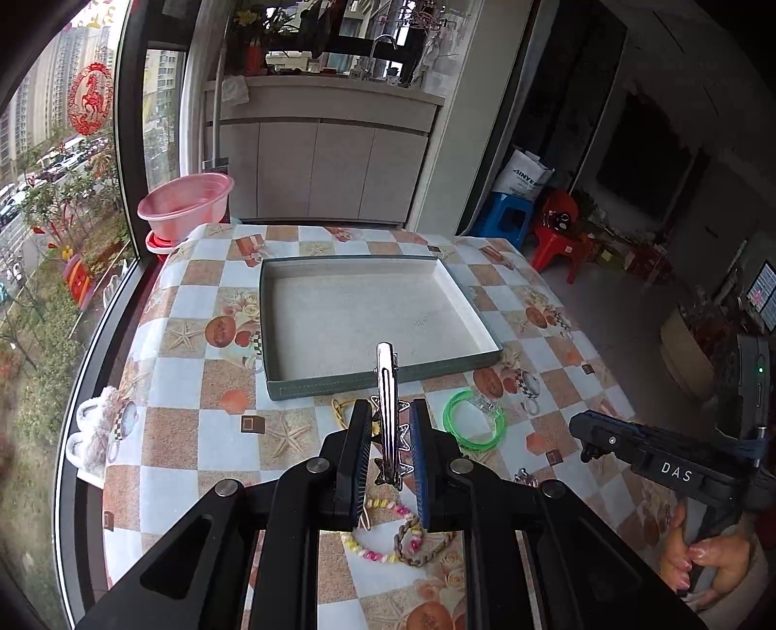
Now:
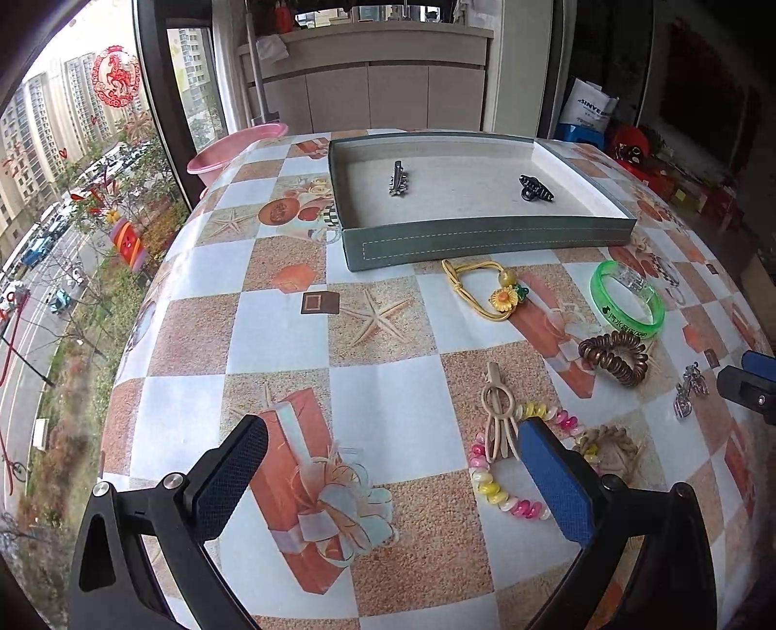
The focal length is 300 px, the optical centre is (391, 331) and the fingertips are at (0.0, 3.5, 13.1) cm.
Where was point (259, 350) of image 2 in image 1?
[217, 456]
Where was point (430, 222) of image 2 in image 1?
[323, 377]
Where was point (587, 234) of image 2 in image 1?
[452, 367]
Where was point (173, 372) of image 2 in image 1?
[161, 465]
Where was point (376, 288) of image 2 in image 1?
[288, 415]
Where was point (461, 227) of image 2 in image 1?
[347, 378]
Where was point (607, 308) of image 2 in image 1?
[450, 433]
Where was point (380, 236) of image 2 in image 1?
[291, 385]
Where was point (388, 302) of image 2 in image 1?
[296, 426]
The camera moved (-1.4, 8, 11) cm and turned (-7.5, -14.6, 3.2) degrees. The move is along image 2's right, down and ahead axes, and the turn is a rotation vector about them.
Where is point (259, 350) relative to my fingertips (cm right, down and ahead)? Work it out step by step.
Match in image 1: (217, 456)
Lens distortion: too large to triangulate
Depth ≈ 16.5 cm
Right of the camera ≈ -7.8 cm
Down from the camera ≈ 1.1 cm
Offset = (right, down, depth) - fingertips = (-7.8, 1.1, 16.5) - (0.0, 3.5, 13.1) = (-7.8, -2.4, 3.4) cm
Between the fingers? no
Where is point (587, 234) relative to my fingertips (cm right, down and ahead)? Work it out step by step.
Match in image 1: (452, 367)
Lens distortion: too large to triangulate
Depth ≈ 21.8 cm
Right of the camera ≈ 17.6 cm
Down from the camera ≈ -8.7 cm
Offset = (right, down, depth) - fingertips = (17.6, -8.7, 21.8) - (0.0, 3.5, 13.1) = (17.6, -12.2, 8.7) cm
Between the fingers? no
